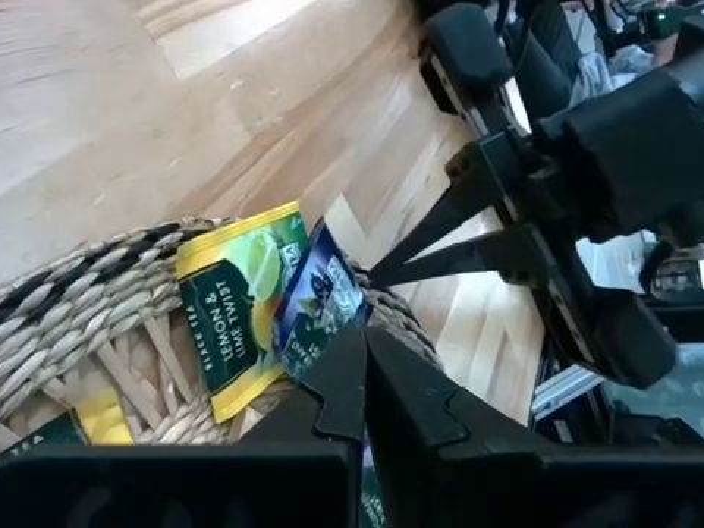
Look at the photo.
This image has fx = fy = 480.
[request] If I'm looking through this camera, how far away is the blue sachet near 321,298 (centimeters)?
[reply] Around 21.3 centimeters
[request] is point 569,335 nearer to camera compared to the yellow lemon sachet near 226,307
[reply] No
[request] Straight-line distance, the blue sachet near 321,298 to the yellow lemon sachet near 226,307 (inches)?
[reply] Around 2.0 inches
